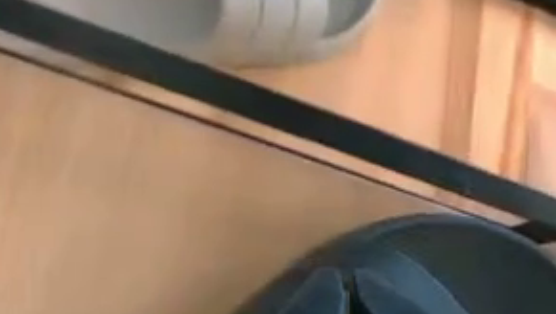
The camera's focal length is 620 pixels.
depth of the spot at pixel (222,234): 339 mm.
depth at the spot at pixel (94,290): 316 mm.
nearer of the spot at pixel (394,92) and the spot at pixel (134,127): The spot at pixel (134,127).
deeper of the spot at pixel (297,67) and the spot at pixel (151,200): The spot at pixel (297,67).
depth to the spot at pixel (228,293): 328 mm.
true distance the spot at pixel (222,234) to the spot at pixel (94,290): 72 mm.
